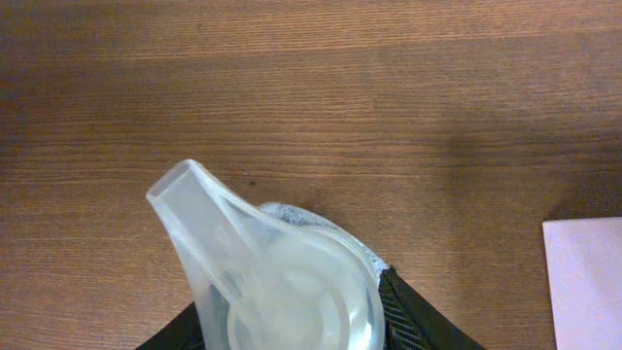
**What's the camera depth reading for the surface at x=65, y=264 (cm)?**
I'd say 24.5 centimetres.

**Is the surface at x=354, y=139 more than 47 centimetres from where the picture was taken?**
No

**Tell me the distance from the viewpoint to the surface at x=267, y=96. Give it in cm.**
The depth is 25.2 centimetres.

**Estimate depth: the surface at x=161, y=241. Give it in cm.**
Around 24.0 centimetres.

